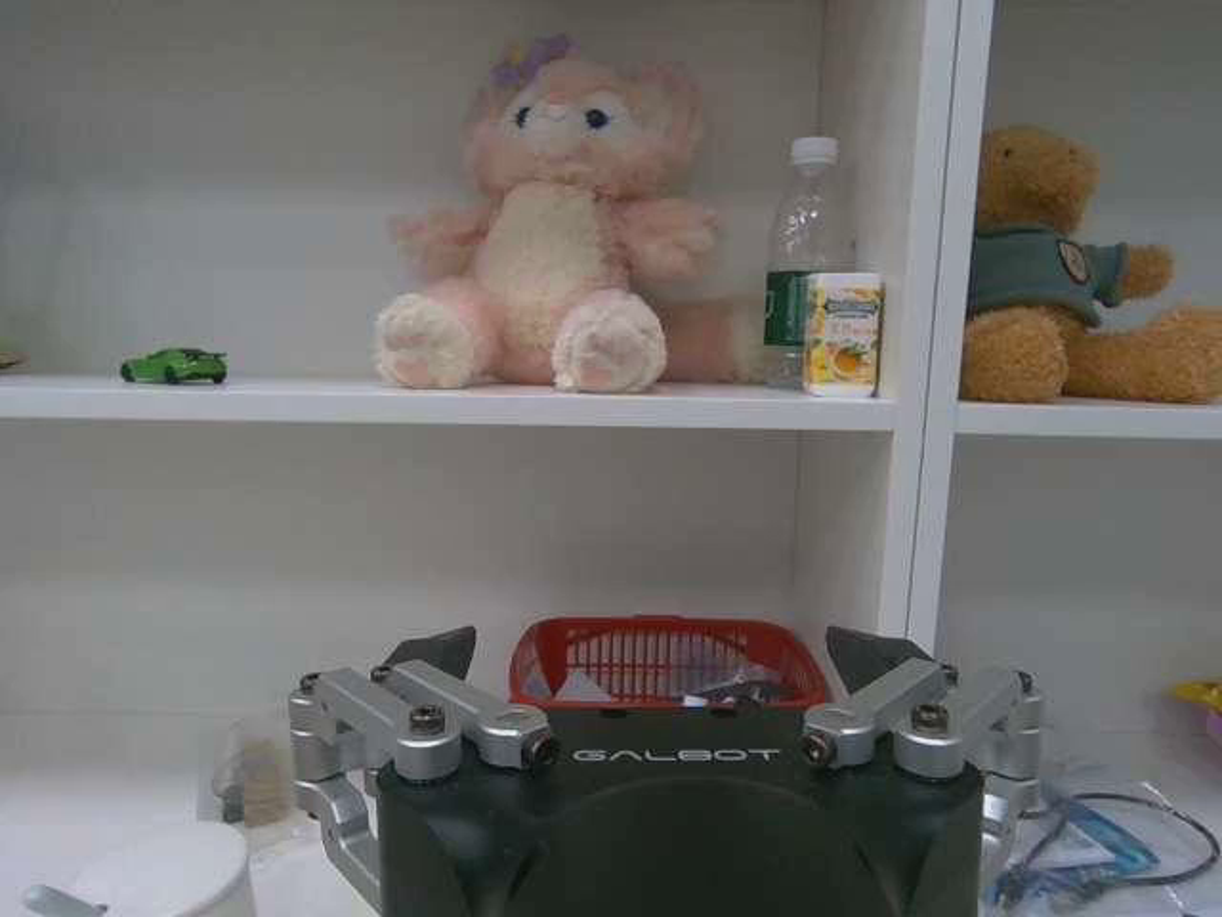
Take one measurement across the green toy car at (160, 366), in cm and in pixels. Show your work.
Physical size ≈ 7.7 cm
Edge pixels: (121, 366), (226, 366)
Size in pixels = 226 - 121 = 105 px
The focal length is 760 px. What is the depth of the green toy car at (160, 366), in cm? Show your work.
Distance from the camera = focal length * physical size / size in pixels = 760 * 7.7 / 105 = 55.7 cm
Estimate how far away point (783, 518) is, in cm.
72.5
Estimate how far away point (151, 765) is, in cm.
67.9
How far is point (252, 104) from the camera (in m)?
0.661
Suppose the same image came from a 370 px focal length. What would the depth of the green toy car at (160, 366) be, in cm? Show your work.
Distance from the camera = focal length * physical size / size in pixels = 370 * 7.7 / 105 = 27.1 cm
